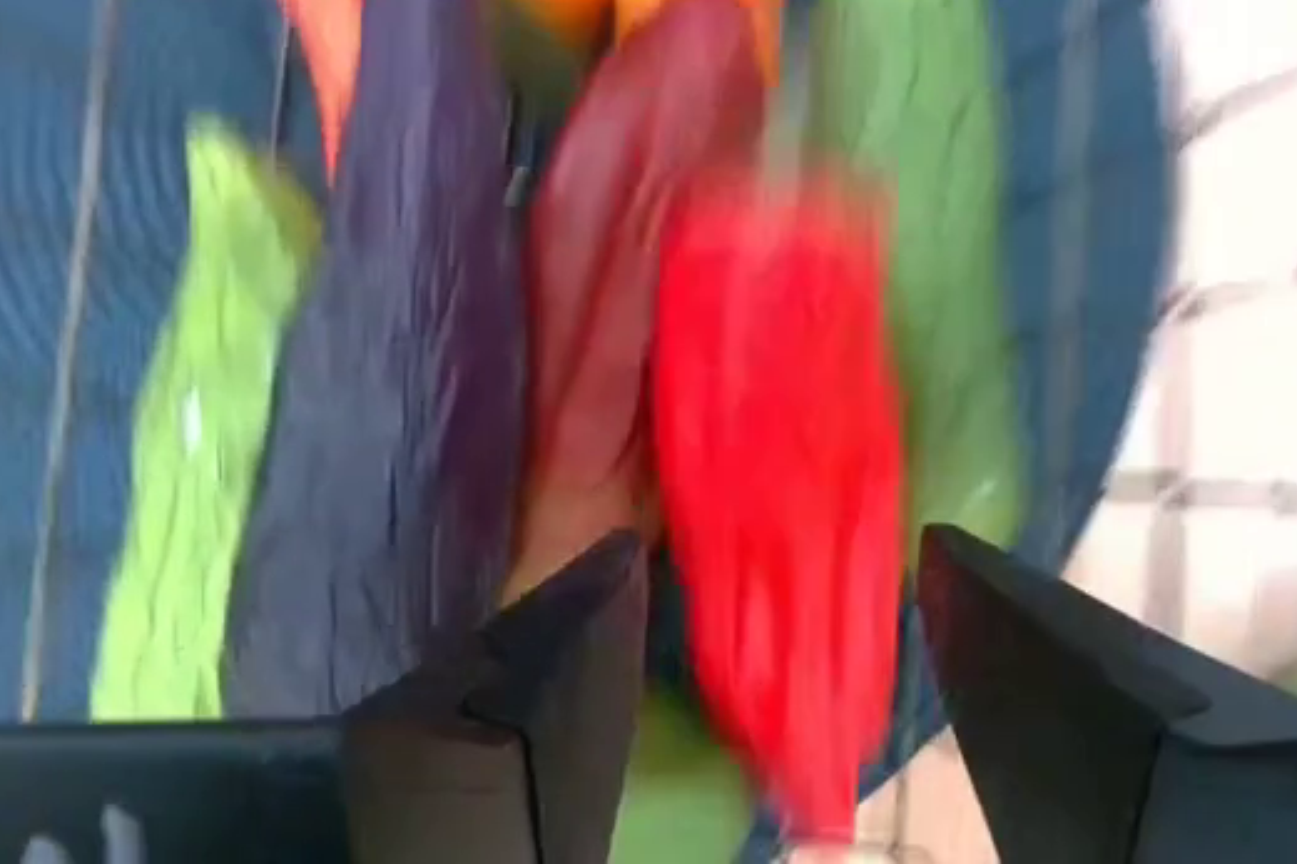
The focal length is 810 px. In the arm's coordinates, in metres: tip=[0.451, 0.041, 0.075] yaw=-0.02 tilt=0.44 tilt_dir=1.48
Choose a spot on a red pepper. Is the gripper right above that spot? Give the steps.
Red pepper: pixel (772, 504)
Spot straight below the gripper: (781, 564)
Error right in the picture ≈ -0.001 m
Error up in the picture ≈ 0.008 m
Picture right, in the arm's axes = (cos(yaw), sin(yaw)) = (cos(-0.02), sin(-0.02)) = (1.000, -0.020)
Picture up, in the arm's axes = (-sin(yaw), cos(yaw)) = (0.020, 1.000)
Move = error right × picture right + error up × picture up = -0.001 × (1.000, -0.020) + 0.008 × (0.020, 1.000) = (-0.001, 0.008) m
Target = tip + move = (0.451, 0.041) + (-0.001, 0.008) = (0.450, 0.049) m
Length of the move = √((-0.001)² + 0.008²) = 0.008 m
Lined up (within 0.02 m)? 0.008 < 0.02, so yes
